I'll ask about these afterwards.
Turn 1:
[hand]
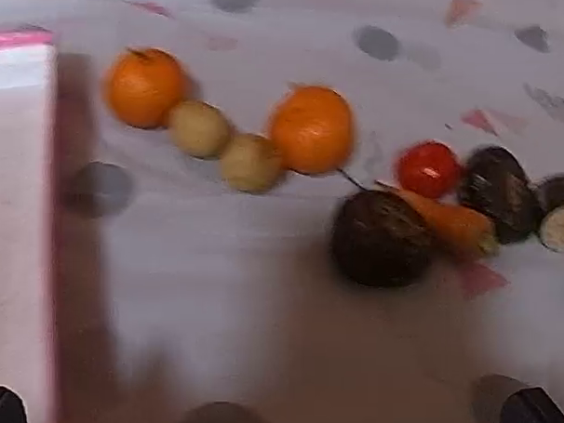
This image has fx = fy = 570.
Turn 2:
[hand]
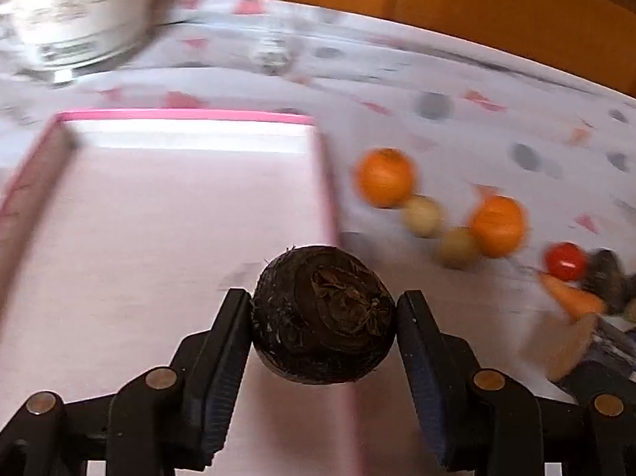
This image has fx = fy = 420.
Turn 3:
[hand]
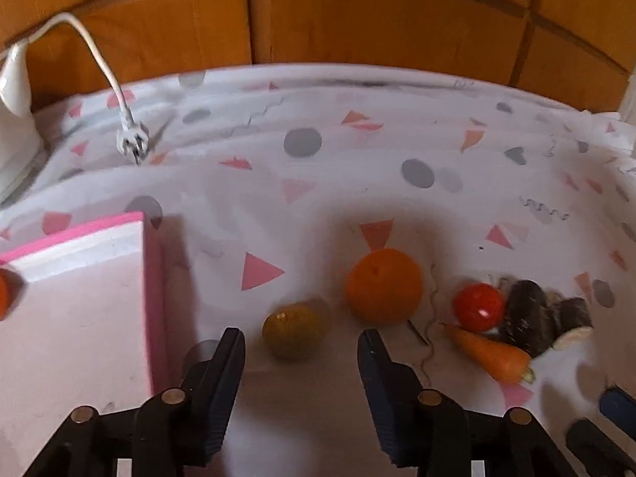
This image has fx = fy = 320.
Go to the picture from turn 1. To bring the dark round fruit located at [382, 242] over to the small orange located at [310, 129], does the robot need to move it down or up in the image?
Up
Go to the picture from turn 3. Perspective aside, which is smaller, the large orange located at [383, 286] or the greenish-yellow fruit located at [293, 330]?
The greenish-yellow fruit
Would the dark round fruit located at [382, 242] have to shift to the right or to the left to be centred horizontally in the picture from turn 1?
Left
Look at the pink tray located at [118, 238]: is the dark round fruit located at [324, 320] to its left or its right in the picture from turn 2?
Right
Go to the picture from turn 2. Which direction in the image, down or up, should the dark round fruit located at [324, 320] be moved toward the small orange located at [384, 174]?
Up
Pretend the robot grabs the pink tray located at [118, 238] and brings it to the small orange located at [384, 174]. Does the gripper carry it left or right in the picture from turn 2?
Right
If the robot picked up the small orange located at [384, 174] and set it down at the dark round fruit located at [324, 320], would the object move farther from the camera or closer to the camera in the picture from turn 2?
Closer
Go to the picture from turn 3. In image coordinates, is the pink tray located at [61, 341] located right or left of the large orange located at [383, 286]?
Left
